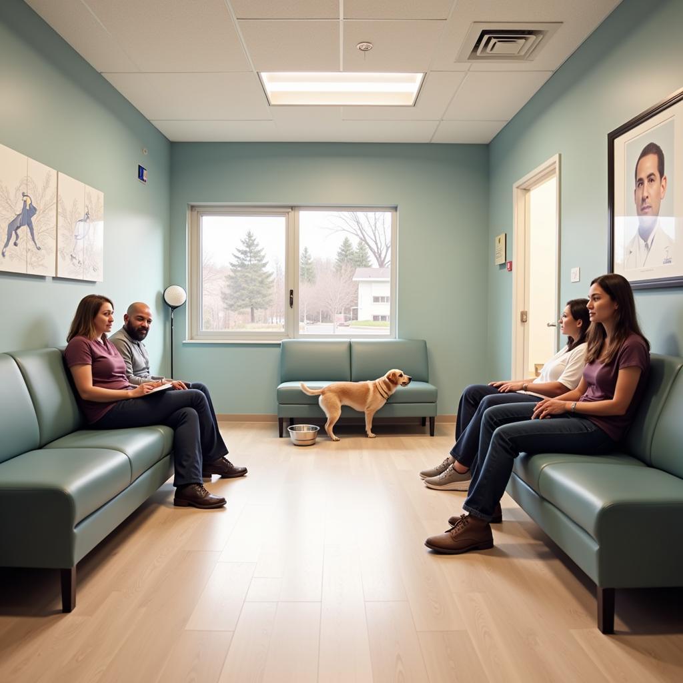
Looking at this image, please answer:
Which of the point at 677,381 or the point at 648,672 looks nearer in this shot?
the point at 648,672

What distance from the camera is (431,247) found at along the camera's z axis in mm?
5273

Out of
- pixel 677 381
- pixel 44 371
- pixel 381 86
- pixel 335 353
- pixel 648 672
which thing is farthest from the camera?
pixel 335 353

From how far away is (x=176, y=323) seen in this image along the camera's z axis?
206 inches

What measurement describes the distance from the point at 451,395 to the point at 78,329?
3.48 metres

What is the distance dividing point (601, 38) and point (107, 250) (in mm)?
3286

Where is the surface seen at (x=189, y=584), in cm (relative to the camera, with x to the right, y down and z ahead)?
(-56, 90, 206)

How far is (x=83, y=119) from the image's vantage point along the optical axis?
135 inches

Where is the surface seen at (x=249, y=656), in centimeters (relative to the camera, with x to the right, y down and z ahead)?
(-27, 91, 161)

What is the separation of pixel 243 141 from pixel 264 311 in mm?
1591

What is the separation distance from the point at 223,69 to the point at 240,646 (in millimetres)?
3306

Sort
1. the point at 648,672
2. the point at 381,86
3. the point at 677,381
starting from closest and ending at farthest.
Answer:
the point at 648,672 < the point at 677,381 < the point at 381,86

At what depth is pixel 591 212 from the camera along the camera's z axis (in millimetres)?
3182

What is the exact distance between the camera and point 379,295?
5.44 meters

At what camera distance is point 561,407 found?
2.42m

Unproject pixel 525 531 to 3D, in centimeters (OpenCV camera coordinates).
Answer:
(87, 89, 261)

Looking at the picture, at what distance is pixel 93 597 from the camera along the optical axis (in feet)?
6.45

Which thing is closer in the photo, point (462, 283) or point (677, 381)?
point (677, 381)

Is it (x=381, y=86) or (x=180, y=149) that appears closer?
(x=381, y=86)

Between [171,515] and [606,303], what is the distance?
7.53 feet

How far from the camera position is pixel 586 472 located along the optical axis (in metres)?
2.03

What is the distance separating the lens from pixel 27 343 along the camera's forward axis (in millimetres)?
2896

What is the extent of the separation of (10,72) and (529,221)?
3.60 m
